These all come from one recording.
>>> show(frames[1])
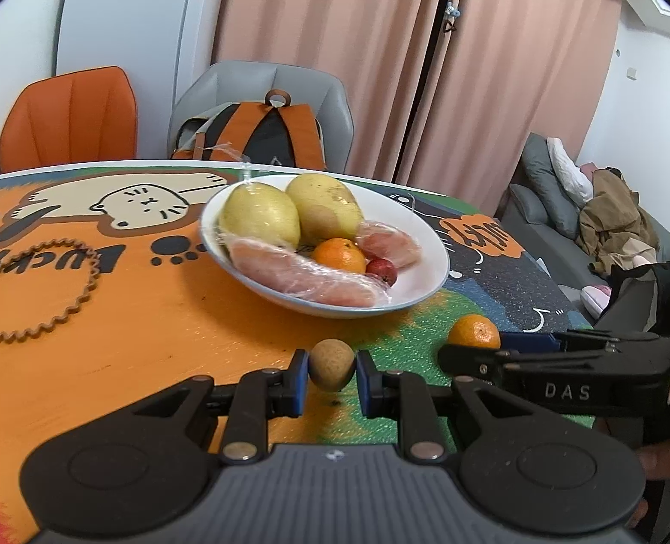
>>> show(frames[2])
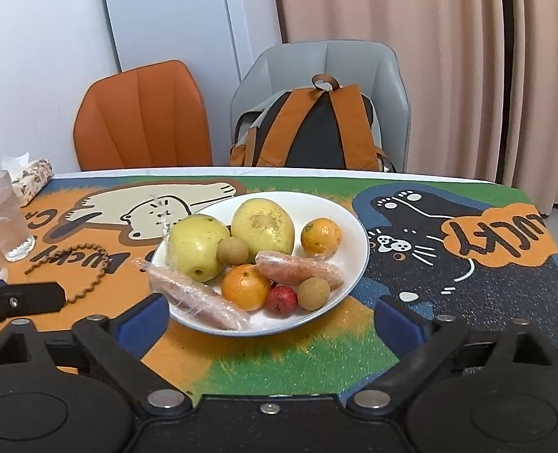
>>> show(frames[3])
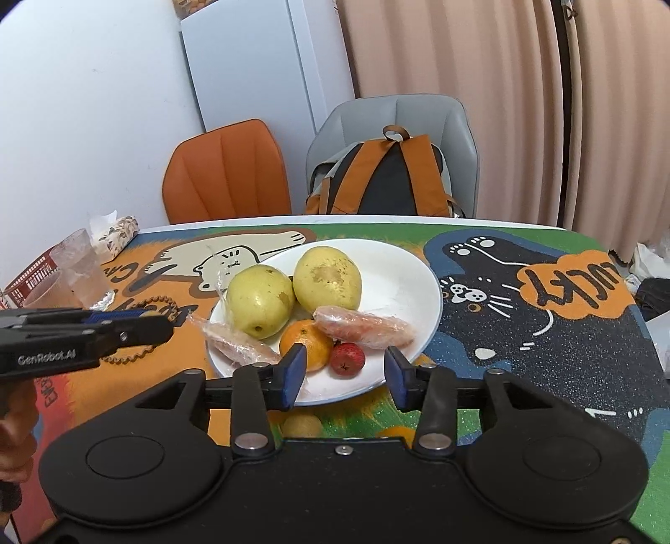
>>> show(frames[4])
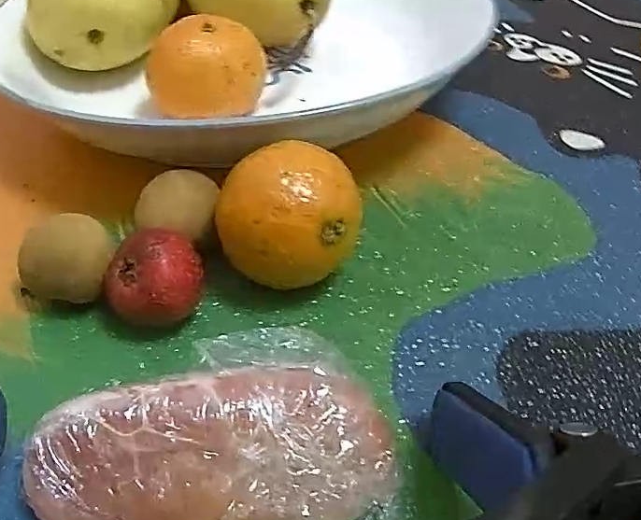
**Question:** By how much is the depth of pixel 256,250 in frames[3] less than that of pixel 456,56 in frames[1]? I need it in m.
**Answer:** 0.787 m

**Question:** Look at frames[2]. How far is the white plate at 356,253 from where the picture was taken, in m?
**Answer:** Approx. 0.308 m

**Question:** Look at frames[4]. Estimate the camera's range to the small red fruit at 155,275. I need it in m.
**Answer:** Approx. 0.171 m

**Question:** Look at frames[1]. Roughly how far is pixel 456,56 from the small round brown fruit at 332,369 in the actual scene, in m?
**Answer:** Approx. 1.683 m

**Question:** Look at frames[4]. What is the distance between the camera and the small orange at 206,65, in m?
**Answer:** Approx. 0.226 m

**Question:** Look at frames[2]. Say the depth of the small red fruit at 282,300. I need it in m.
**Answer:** Approx. 0.282 m

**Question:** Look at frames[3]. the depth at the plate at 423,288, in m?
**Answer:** Approx. 0.264 m

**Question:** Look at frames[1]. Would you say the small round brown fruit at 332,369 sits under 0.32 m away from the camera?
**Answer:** Yes

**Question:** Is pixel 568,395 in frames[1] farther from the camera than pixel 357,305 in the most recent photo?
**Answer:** No

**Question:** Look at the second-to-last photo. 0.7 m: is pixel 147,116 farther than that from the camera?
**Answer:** Yes

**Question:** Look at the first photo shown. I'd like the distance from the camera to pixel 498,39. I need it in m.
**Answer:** Approx. 1.188 m

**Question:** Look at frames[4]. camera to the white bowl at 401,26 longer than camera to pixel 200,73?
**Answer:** Yes

